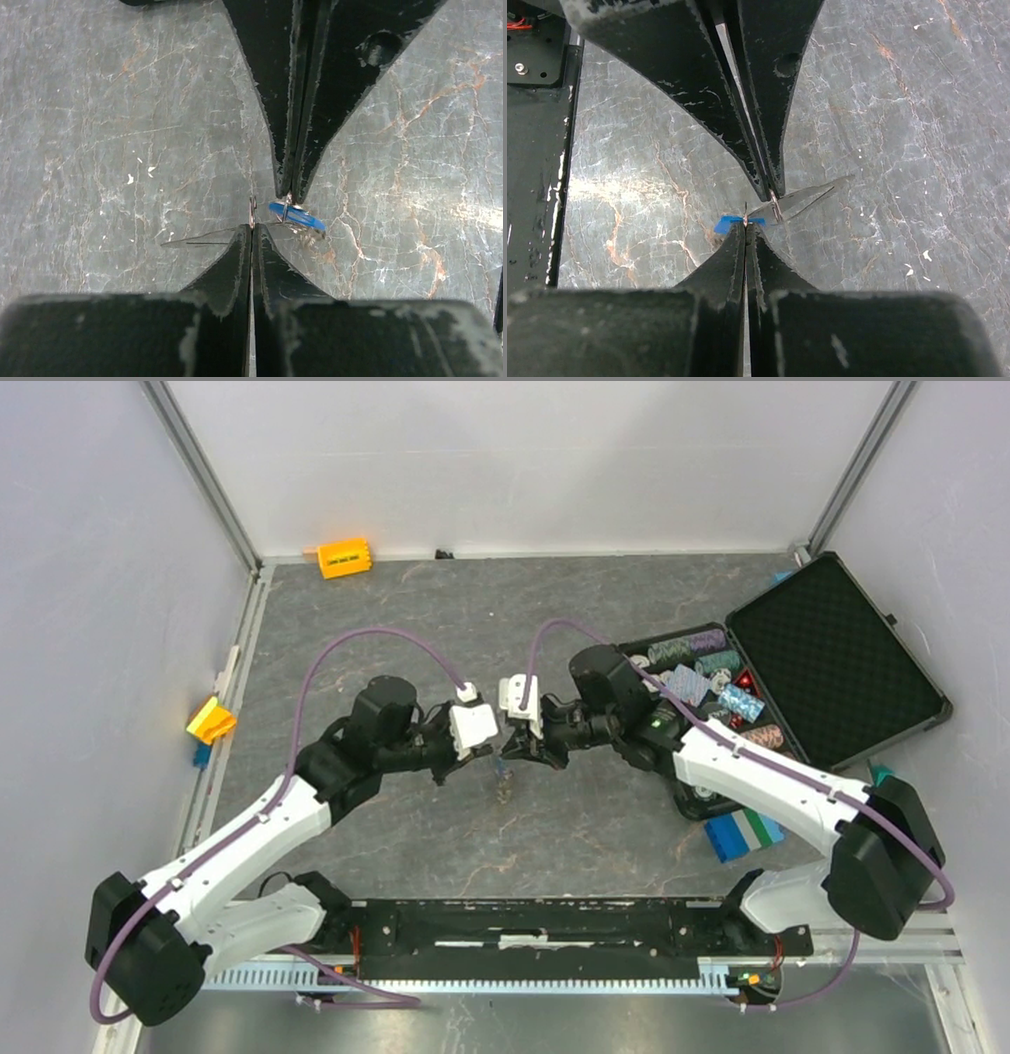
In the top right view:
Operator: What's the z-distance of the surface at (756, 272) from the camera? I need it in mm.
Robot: About 90 mm from the camera.
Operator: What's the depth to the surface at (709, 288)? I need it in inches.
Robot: It's roughly 3.0 in from the lens.
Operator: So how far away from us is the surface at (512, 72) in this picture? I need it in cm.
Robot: About 32.8 cm.
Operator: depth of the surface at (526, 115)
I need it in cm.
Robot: 32.6 cm.
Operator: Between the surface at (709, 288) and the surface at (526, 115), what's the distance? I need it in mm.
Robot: My estimate is 343 mm.
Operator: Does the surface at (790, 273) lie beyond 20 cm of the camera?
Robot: no
